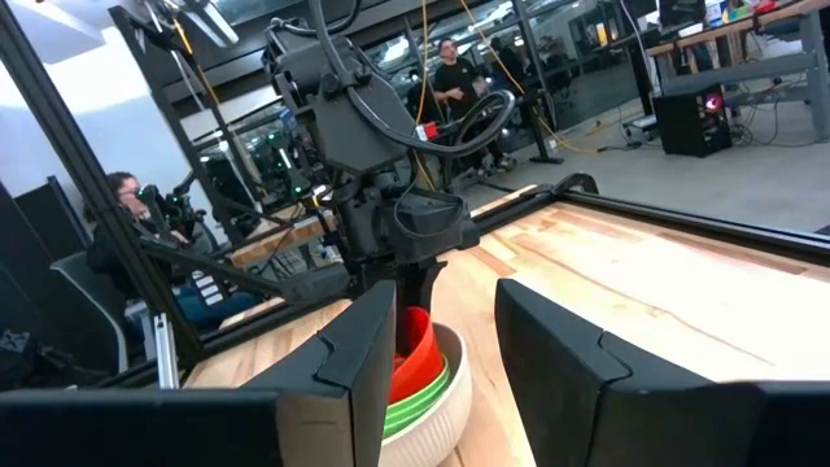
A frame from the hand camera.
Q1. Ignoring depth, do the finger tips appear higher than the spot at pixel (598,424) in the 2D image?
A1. Yes.

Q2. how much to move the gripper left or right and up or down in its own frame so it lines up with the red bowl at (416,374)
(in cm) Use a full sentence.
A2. It's 0.9 centimeters left and 14.7 centimeters down in the gripper's frame.

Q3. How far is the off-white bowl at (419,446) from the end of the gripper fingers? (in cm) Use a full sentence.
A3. The off-white bowl at (419,446) sits 22.3 centimeters from the gripper's fingertips.

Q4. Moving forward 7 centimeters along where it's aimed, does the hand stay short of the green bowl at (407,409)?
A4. Yes

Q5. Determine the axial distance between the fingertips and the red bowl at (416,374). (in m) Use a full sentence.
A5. For the fingertips to be even with the red bowl at (416,374), the arm must advance 0.155 meters.

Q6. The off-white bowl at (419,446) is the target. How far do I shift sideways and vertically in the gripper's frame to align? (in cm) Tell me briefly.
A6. The gripper should go 0.7 centimeters left and 18.5 centimeters down.

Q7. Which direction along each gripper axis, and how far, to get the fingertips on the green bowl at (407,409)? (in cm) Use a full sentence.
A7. Move the gripper 1.5 centimeters left, 16.7 centimeters down and 14.1 centimeters forward.

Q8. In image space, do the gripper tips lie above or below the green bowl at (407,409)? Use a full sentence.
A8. The gripper tips appear above the green bowl at (407,409) in the image.

